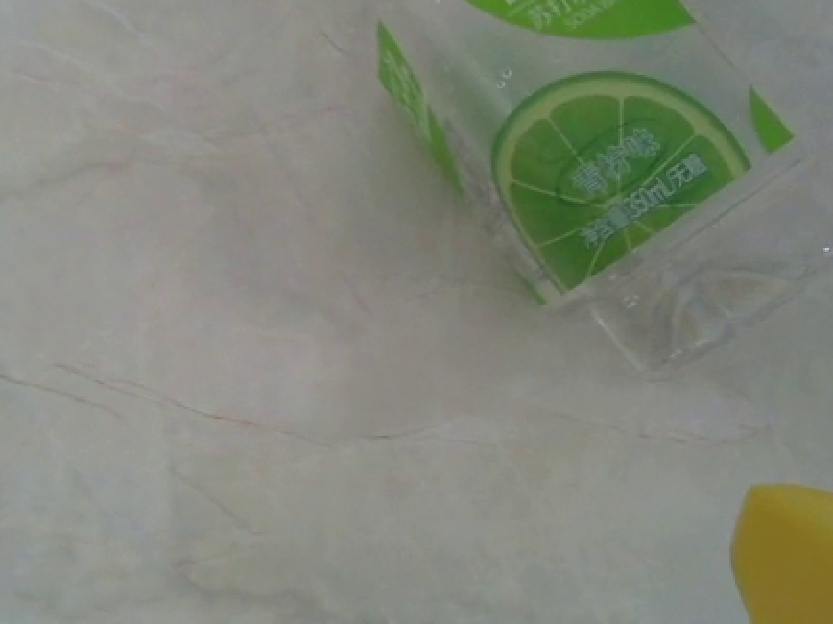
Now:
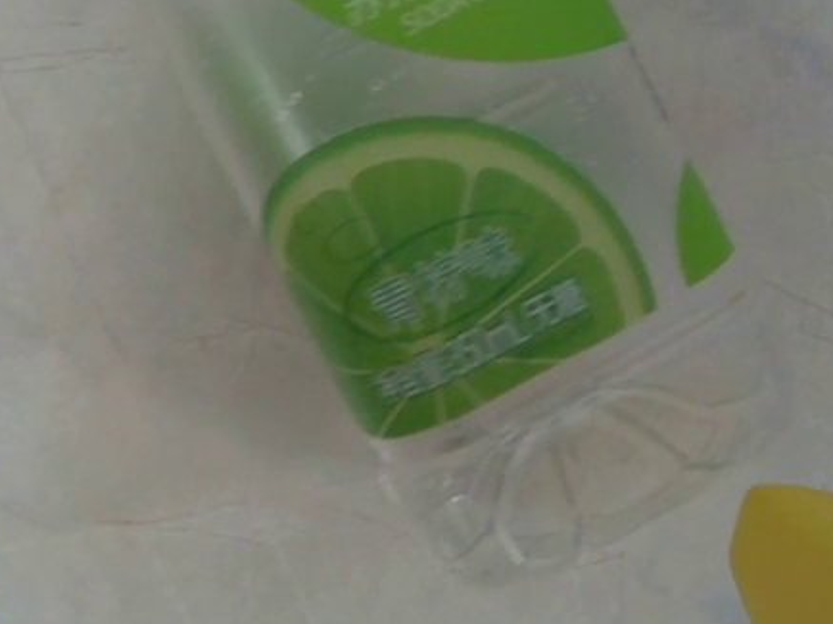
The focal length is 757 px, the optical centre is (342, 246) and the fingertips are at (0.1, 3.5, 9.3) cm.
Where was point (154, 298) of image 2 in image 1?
[385, 270]
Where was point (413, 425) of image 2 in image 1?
[611, 257]
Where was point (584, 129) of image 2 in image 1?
[682, 71]
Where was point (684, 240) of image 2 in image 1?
[759, 129]
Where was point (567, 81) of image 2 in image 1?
[666, 46]
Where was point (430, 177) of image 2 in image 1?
[597, 105]
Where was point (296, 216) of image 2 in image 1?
[517, 141]
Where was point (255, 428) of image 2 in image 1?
[469, 355]
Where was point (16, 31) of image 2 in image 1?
[273, 104]
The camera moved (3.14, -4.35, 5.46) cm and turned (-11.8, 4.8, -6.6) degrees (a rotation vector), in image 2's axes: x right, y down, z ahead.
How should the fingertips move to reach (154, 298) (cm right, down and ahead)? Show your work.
Same point in image 1: (385, 270)
Lens distortion: small
With the camera's turn undone = (385, 270) rotated by (11.8, -4.8, 6.6) degrees = (328, 114)
Shift in y = 114 - 298 = -184 px
Pixels from centre = 114 - 246 = -132 px
Depth = (focal length * move down - pixels from centre * move ahead) / shift = (757 * (-4.35) - (-132) * 5.46) / (-184) = (-3292.95 - (-720.72)) / (-184) = -2572.23 / (-184) = 14.0 cm
Right of the camera = (x - centre x) * depth / focal length = (154 - 342) * 14.0 / 757 = -3.5 cm
Down from the camera = (y - centre y) * depth / focal length = (298 - 246) * 14.0 / 757 = 1.0 cm
From the fingertips = (right, down, depth) - fingertips = (-3.5, 1.0, 14.0) - (0.1, 3.5, 9.3) = (-3.6, -2.5, 4.7) cm
Between the fingers? no
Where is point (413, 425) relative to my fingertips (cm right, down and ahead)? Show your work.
Same point in image 1: (611, 257)
Lens distortion: small
With the camera's turn undone = (611, 257) rotated by (11.8, -4.8, 6.6) degrees = (551, 129)
Shift in y = 129 - 425 = -296 px
Pixels from centre = 129 - 246 = -117 px
Depth = (focal length * move down - pixels from centre * move ahead) / shift = (757 * (-4.35) - (-117) * 5.46) / (-296) = (-3292.95 - (-638.82)) / (-296) = -2654.13 / (-296) = 9.0 cm
Right of the camera = (x - centre x) * depth / focal length = (413 - 342) * 9.0 / 757 = 0.8 cm
Down from the camera = (y - centre y) * depth / focal length = (425 - 246) * 9.0 / 757 = 2.1 cm
From the fingertips = (right, down, depth) - fingertips = (0.8, 2.1, 9.0) - (0.1, 3.5, 9.3) = (0.7, -1.4, -0.3) cm
Between the fingers? maybe
